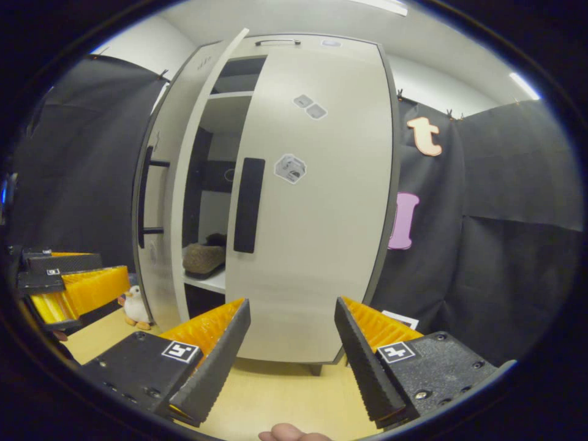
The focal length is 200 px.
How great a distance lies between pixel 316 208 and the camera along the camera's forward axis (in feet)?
0.945

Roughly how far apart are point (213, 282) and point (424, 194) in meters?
1.041

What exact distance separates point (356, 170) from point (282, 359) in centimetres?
46.1

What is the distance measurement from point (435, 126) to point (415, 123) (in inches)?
5.53

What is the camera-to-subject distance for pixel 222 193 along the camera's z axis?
2.040ft

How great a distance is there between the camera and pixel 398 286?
934mm

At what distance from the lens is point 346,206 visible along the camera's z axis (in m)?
0.290

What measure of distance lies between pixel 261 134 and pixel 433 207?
39.31 inches

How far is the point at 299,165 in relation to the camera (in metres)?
0.278

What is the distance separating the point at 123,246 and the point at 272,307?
0.733 meters

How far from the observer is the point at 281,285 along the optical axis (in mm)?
303

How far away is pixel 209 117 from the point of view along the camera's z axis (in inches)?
17.14

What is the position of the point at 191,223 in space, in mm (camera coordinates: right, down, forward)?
(-341, 11, 591)

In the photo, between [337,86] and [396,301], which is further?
[396,301]

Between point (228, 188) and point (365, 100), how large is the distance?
505mm

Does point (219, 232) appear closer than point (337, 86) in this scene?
No

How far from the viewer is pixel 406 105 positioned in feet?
2.744

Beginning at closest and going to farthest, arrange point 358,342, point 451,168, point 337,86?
1. point 358,342
2. point 337,86
3. point 451,168

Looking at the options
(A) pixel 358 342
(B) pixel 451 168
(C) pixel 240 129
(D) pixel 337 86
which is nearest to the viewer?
(A) pixel 358 342

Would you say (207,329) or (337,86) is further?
(337,86)

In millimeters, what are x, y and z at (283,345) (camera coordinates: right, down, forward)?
(-21, 294, 329)

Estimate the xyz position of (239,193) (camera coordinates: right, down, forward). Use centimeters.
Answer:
(-7.0, -4.0, 24.7)

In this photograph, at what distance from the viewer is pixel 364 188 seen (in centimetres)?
28.8
